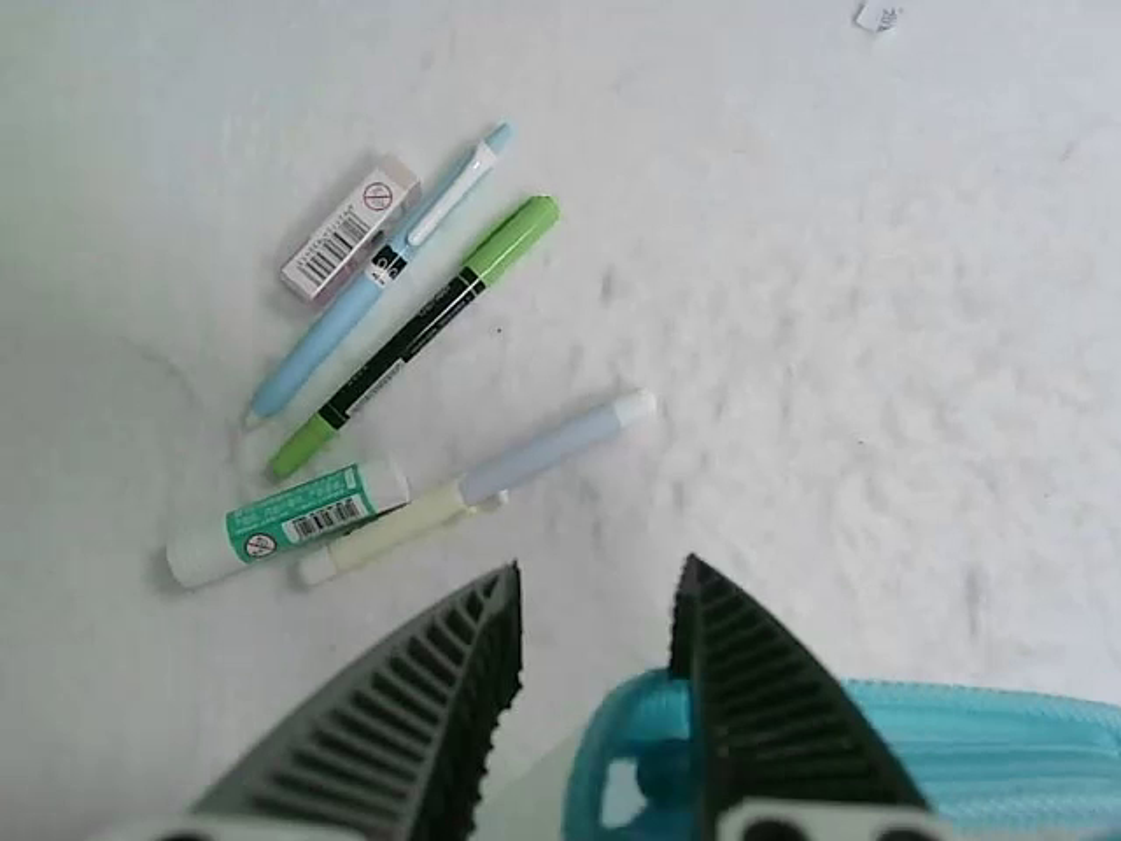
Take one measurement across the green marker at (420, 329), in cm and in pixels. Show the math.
Real span ≈ 14.3 cm
Opposite edges: (274, 476), (552, 199)
Span in the image = √((552 − 274)² + (476 − 199)²) = 392 px
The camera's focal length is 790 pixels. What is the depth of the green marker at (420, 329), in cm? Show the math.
Distance = focal length × real span / span in the image = 790 × 14.3 / 392 = 28.8 cm
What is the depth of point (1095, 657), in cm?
31.0
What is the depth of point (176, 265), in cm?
29.1
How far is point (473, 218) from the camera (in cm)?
30.1
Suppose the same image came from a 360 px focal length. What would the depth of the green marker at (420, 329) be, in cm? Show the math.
Distance = focal length × real span / span in the image = 360 × 14.3 / 392 = 13.1 cm
